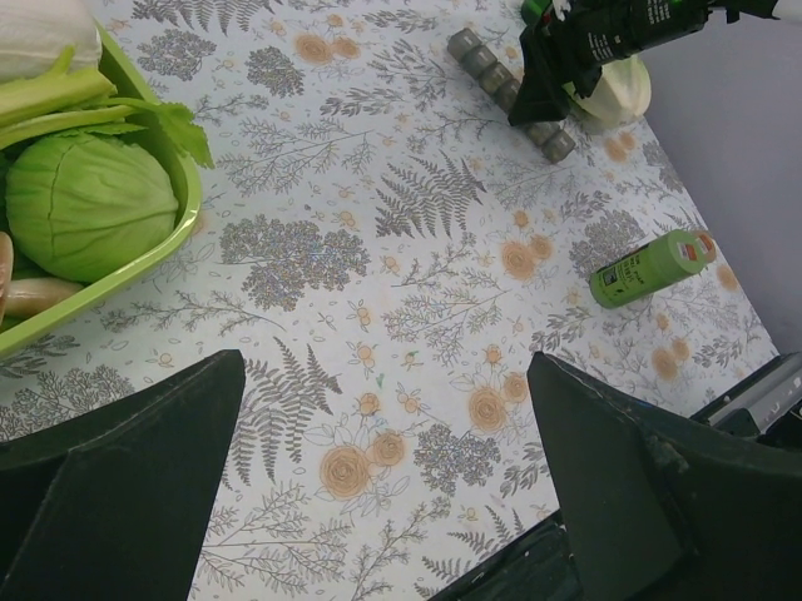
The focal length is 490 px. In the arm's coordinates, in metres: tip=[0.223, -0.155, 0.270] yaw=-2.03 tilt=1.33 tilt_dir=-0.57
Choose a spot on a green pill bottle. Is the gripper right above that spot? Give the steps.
Green pill bottle: pixel (672, 257)
Where the gripper would land: (245, 458)
Error right in the picture ≈ 0.358 m
Error up in the picture ≈ 0.195 m
Picture right, in the arm's axes = (cos(yaw), sin(yaw)) = (cos(-2.03), sin(-2.03)) = (-0.443, -0.896)
Picture up, in the arm's axes = (-sin(yaw), cos(yaw)) = (0.896, -0.443)
Move = error right * picture right + error up * picture up = 0.358 * (-0.443, -0.896) + 0.195 * (0.896, -0.443) = (0.016, -0.407) m
New position = tip + move = (0.223, -0.155) + (0.016, -0.407) = (0.239, -0.562) m
Distance to move = sqrt(0.016^2 + (-0.407)^2) = 0.407 m
Lined up (within 0.02 m)? 0.407 >= 0.02, so no
